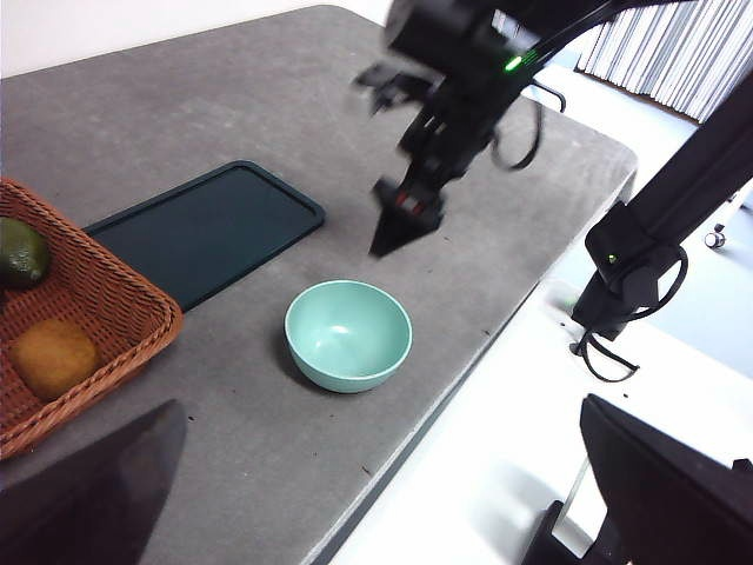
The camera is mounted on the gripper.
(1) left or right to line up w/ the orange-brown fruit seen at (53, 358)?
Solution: left
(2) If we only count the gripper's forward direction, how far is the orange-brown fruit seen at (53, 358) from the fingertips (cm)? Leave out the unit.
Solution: 26.8
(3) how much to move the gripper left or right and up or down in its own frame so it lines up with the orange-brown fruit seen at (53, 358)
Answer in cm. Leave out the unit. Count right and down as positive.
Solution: (-26.1, 13.1)
